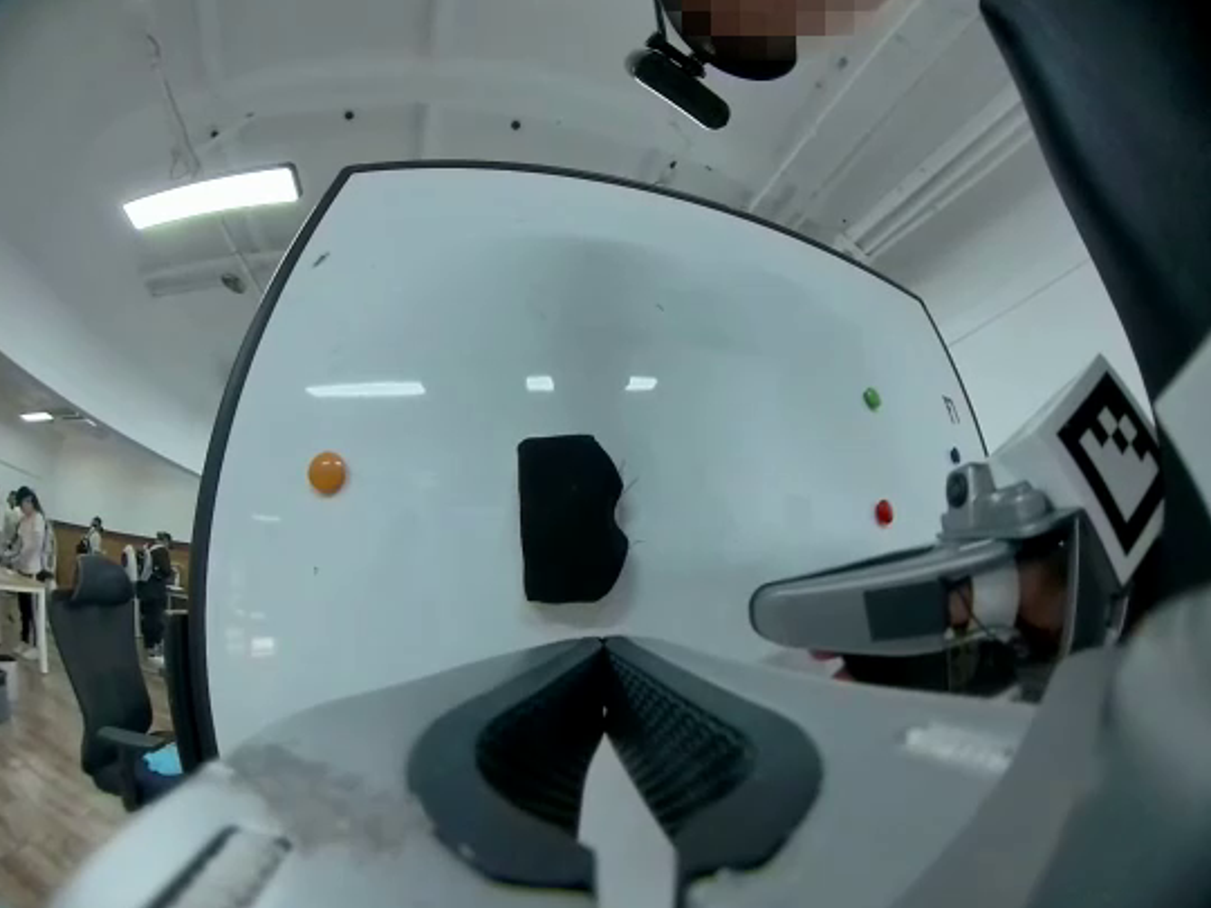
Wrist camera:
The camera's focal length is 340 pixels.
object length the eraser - 4.8 inches
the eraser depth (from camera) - 9.3 inches
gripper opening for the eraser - 2.7 inches
